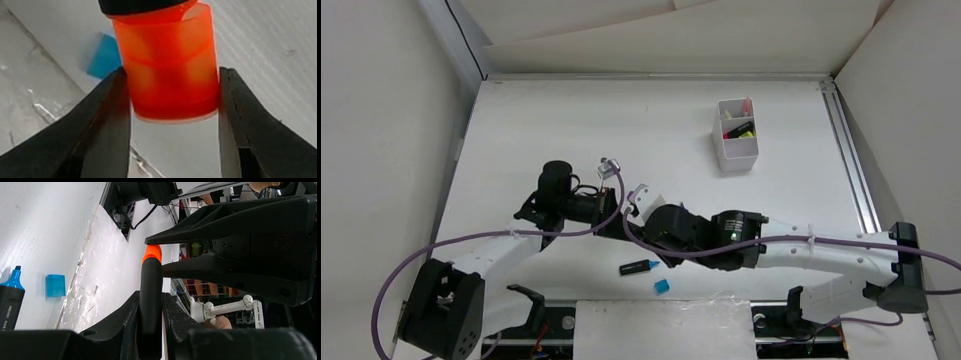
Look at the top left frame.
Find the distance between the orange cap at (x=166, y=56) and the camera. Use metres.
0.134m
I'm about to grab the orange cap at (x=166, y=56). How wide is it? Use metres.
0.024m
